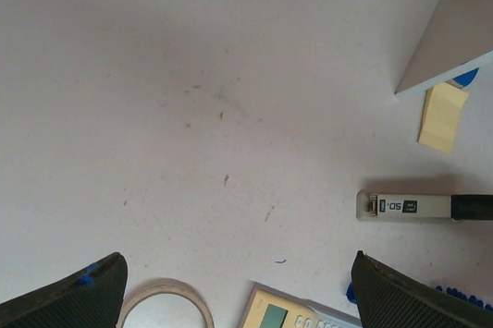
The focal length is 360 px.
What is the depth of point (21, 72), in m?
0.303
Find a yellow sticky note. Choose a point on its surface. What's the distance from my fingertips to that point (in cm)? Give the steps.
Where the fingertips would meet: at (238, 261), depth ~ 14.9 cm
Yellow sticky note: at (444, 100), depth ~ 42.3 cm
Ahead = object depth - fingertip depth = 42.3 - 14.9 = 27.4 cm
Right of the fingertips ~ 23.9 cm
Down from the fingertips ~ -15.6 cm
Total distance = sqrt(ahead**2 + right**2 + down**2) = sqrt(27.4**2 + 23.9**2 + (-15.6)**2) = 39.6 cm
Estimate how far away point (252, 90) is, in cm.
36.3
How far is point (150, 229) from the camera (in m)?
0.336
